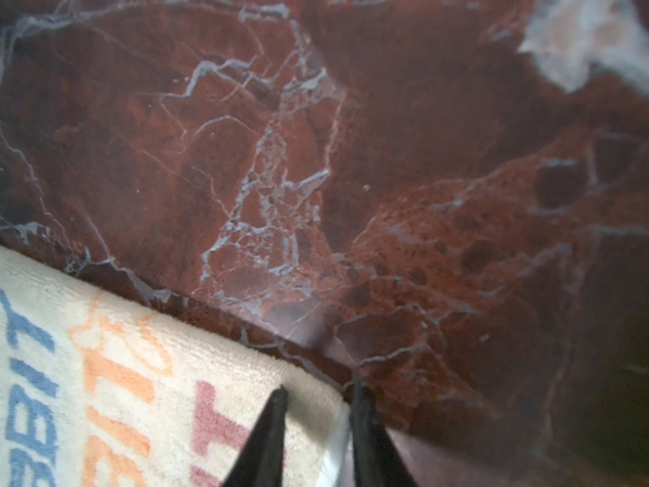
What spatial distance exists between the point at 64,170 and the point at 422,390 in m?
0.177

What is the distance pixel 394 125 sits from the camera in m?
0.083

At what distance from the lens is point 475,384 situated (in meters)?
0.085

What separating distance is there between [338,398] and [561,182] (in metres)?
0.090

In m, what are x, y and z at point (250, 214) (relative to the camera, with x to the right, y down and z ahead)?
(-0.028, -0.010, 0.100)

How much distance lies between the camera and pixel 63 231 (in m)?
0.131

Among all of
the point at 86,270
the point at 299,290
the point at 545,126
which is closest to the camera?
the point at 545,126

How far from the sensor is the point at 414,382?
0.090 metres

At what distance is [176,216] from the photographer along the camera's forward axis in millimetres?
110

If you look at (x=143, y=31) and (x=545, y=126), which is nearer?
(x=545, y=126)

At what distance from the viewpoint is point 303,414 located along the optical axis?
9.7 cm

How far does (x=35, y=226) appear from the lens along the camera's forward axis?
137 mm

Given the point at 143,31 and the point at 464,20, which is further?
the point at 143,31

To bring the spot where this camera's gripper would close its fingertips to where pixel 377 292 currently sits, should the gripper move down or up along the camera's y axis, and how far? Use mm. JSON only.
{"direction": "up", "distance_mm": 36}

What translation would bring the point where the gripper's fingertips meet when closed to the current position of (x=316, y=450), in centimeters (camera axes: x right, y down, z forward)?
(0.2, 1.7, 0.2)

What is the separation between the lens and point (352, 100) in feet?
0.280

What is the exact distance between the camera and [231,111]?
0.320ft

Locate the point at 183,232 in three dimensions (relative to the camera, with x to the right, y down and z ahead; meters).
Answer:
(-0.058, -0.004, 0.110)

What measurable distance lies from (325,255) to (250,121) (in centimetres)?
5.1

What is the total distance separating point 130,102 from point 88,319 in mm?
91

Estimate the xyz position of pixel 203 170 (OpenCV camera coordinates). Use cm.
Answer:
(-4.7, -2.6, 10.4)

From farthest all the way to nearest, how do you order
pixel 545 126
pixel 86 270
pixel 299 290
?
pixel 86 270, pixel 299 290, pixel 545 126

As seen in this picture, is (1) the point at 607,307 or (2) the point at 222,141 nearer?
(1) the point at 607,307

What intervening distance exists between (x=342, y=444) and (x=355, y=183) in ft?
0.271

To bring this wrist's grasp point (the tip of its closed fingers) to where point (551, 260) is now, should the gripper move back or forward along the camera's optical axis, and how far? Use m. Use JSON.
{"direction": "back", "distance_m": 0.018}

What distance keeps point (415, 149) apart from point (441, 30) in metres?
0.030

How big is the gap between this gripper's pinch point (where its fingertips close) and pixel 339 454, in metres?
0.019
